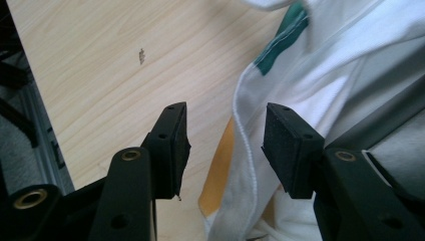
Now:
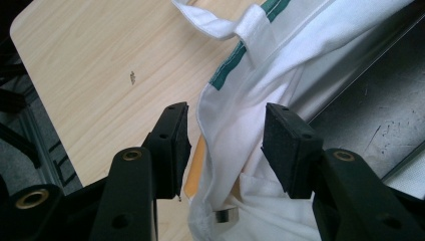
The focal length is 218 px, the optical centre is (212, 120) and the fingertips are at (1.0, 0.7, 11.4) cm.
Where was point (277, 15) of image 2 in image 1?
out of view
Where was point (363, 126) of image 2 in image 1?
out of view
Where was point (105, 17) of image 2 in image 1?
out of view
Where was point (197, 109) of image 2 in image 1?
[234, 99]
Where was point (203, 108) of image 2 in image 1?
[241, 98]
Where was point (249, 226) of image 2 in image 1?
out of view
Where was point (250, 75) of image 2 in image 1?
[300, 62]
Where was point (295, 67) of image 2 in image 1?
[361, 56]
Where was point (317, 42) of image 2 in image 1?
[400, 23]
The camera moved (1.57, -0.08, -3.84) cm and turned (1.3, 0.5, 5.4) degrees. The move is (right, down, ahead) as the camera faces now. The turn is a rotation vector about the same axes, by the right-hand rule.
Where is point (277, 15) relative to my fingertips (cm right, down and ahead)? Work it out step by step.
Same point in image 1: out of view, so can't triangulate
Estimated depth ≈ 13.7 cm
Right of the camera = (x − centre x) × depth ÷ focal length = (277 − 212) × 13.7 ÷ 218 = 4.1 cm
Down from the camera = (y − centre y) × depth ÷ focal length = (15 − 120) × 13.7 ÷ 218 = -6.6 cm
Offset = (right, down, depth) − fingertips = (4.1, -6.6, 13.7) − (1.0, 0.7, 11.4) = (3.1, -7.3, 2.3) cm
Between the fingers? no
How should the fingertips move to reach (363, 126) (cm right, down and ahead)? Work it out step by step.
Same point in image 1: out of view, so can't triangulate
Estimated depth ≈ 17.1 cm
Right of the camera = (x − centre x) × depth ÷ focal length = (363 − 212) × 17.1 ÷ 218 = 11.8 cm
Down from the camera = (y − centre y) × depth ÷ focal length = (126 − 120) × 17.1 ÷ 218 = 0.5 cm
Offset = (right, down, depth) − fingertips = (11.8, 0.5, 17.1) − (1.0, 0.7, 11.4) = (10.8, -0.2, 5.7) cm
Between the fingers? no
